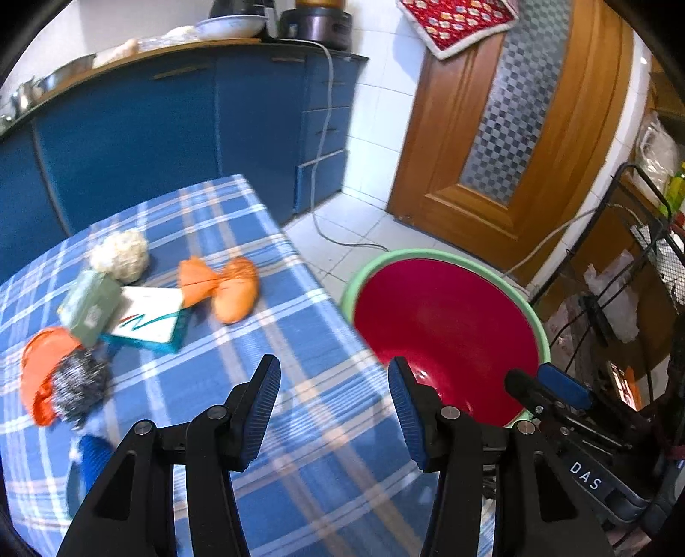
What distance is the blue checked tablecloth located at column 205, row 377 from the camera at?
16.5 cm
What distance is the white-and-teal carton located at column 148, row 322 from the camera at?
16.4 cm
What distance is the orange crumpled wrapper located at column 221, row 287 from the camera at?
19.2 cm
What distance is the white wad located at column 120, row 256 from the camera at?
17.6 cm
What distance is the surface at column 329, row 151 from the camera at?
111.9 cm
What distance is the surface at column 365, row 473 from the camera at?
13.6 cm
